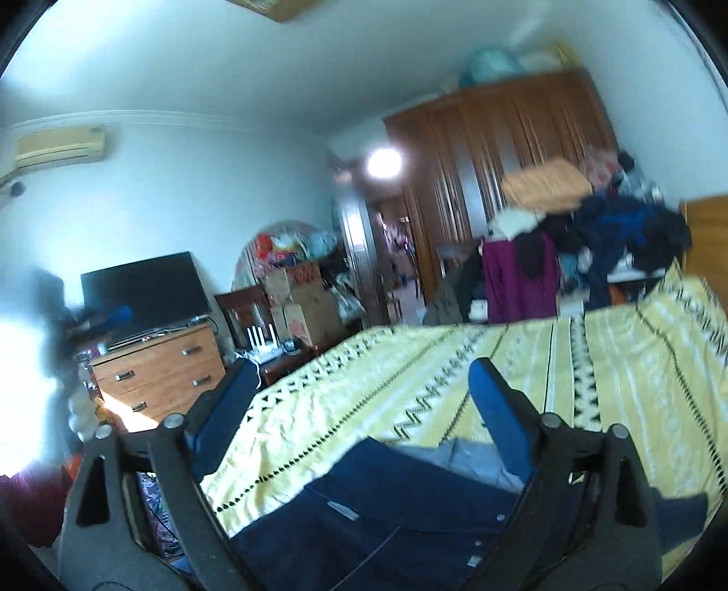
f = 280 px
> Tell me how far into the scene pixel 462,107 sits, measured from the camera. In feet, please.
5.9 ft
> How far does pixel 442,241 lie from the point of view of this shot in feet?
7.4 ft
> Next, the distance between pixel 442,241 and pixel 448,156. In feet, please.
2.4 ft
